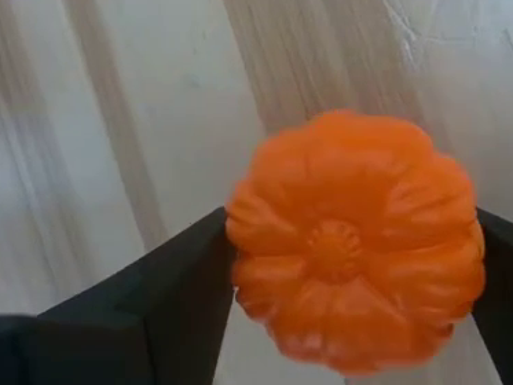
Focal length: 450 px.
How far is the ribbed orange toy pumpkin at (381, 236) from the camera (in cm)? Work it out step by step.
Real size ≈ 4.7 cm
Edges: (232, 266), (476, 217)
Apparent size = sqrt((476 - 232)^2 + (266 - 217)^2) = 249 px
Depth = focal length * real size / apparent size = 450 * 4.7 / 249 = 8.5 cm
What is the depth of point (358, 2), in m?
0.11
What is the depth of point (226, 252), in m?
0.09
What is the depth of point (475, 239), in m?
0.08
